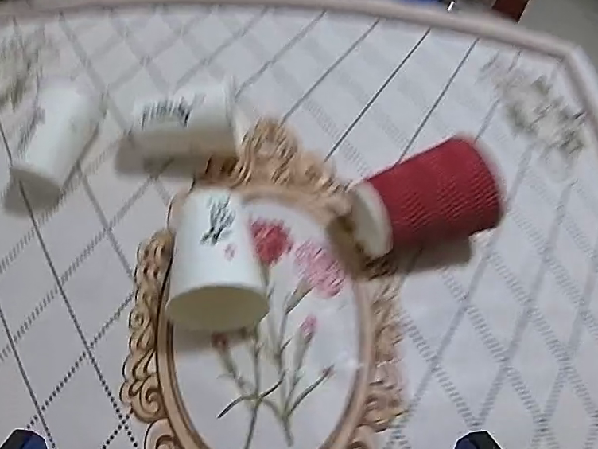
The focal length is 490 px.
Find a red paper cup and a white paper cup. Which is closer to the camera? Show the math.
Red paper cup: at (440, 194), depth ≈ 35.5 cm
White paper cup: at (215, 277), depth ≈ 32.2 cm
Depths: 32.2 < 35.5
Answer: white paper cup
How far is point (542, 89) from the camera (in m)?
0.509
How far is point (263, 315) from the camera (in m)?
0.366
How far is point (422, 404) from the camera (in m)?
0.363
